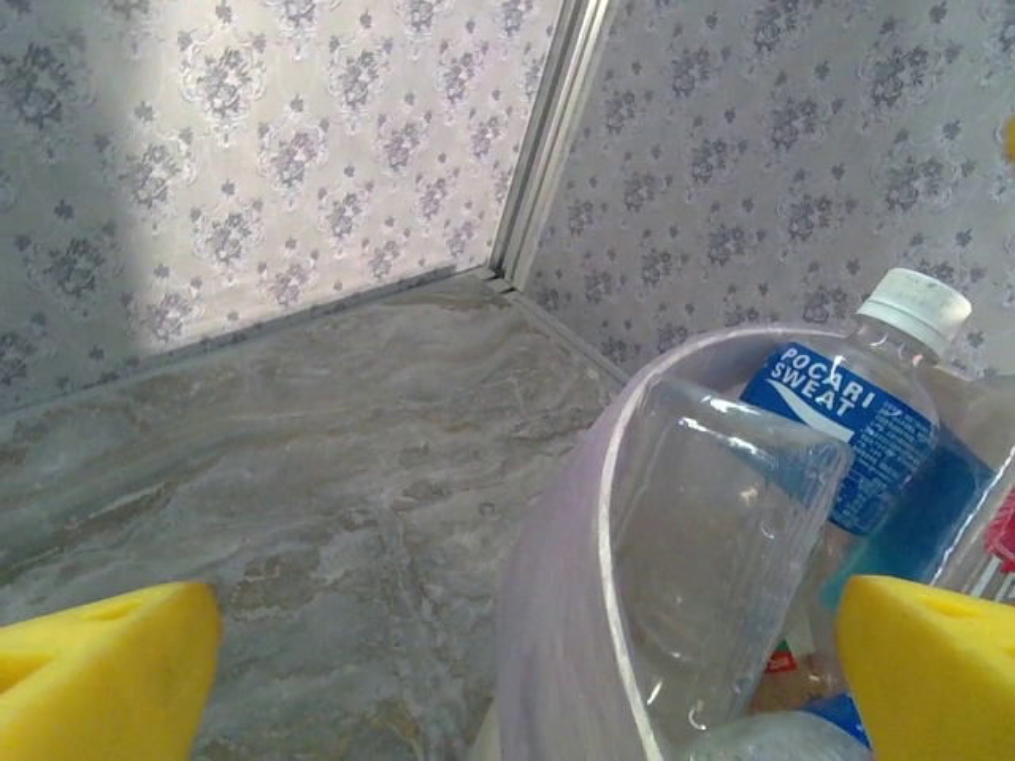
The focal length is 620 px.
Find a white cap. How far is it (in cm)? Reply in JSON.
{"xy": [911, 302], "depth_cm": 21.1}
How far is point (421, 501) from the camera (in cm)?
50.4
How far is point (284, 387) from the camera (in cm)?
55.3
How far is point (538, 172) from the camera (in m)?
0.75
